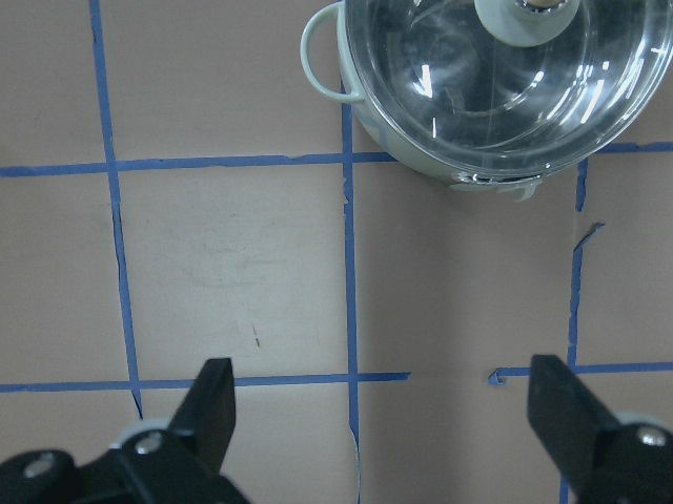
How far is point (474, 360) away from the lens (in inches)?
21.05

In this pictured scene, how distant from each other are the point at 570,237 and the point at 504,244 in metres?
0.069

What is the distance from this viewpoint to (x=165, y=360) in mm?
532

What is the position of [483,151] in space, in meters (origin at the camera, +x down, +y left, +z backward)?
(-0.073, -0.103, -0.366)

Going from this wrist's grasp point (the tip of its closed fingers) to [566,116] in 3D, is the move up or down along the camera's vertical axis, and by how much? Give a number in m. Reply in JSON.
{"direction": "up", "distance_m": 0.150}

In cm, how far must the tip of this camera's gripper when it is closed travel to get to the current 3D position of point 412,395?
40.5

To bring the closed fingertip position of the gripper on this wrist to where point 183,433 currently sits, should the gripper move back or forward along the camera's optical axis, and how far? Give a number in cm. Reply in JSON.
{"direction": "back", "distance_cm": 5.0}

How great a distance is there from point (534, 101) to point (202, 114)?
1.030 feet

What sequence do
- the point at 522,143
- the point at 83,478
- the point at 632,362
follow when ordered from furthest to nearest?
the point at 632,362 → the point at 522,143 → the point at 83,478

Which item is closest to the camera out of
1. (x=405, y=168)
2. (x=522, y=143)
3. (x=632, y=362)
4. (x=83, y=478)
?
(x=83, y=478)

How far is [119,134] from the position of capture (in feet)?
1.612

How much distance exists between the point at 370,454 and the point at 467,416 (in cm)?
11.6

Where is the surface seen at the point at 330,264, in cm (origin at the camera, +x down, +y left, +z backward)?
(1.4, 1.5, -51.6)

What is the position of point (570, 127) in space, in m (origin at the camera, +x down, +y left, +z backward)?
(-0.096, -0.177, -0.385)

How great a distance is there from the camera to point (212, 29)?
1.560ft

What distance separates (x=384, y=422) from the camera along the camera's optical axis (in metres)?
0.546

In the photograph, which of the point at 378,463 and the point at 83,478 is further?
the point at 378,463

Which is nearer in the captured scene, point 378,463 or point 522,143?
point 522,143

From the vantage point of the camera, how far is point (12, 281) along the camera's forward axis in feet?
1.689

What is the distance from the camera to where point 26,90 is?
0.483 meters

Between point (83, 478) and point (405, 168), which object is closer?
point (83, 478)

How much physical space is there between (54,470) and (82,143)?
0.476 metres

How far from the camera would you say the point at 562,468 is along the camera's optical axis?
123mm

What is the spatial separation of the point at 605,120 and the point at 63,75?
0.489 meters

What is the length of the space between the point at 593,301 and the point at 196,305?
42.3 centimetres

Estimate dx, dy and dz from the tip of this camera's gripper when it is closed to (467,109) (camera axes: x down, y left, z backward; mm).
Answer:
(-165, -98, -283)

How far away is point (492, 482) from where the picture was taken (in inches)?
22.02
